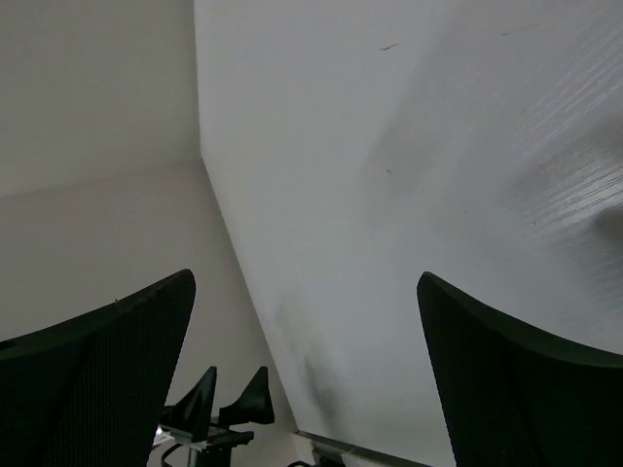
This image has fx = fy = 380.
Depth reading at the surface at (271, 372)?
roughly 0.874m
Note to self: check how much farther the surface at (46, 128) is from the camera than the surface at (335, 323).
roughly 0.346m
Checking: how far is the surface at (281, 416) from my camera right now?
roughly 0.837m
